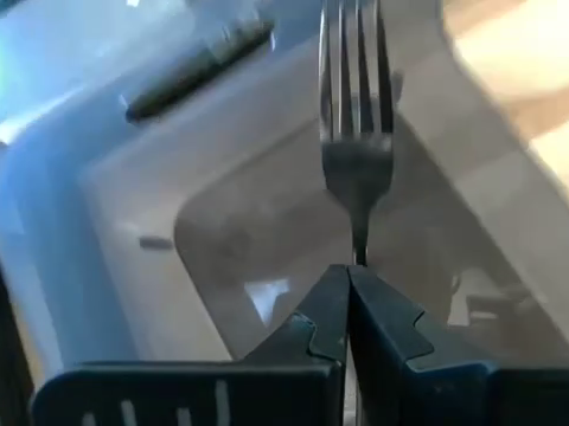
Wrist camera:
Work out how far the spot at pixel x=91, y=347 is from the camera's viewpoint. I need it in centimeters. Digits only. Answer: 18
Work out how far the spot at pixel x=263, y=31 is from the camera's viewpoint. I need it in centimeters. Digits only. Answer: 19
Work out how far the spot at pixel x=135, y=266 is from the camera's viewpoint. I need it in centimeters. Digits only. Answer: 19
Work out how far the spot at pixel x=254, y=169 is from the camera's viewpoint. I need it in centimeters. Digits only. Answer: 18
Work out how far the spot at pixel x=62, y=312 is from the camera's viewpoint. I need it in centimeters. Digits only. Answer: 18
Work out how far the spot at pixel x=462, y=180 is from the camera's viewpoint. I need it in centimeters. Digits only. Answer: 16
